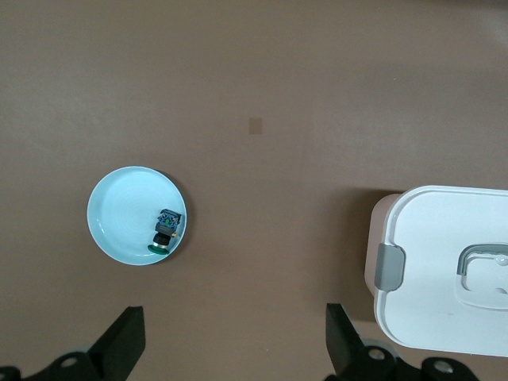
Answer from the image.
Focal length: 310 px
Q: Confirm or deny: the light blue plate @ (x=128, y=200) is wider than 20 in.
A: No
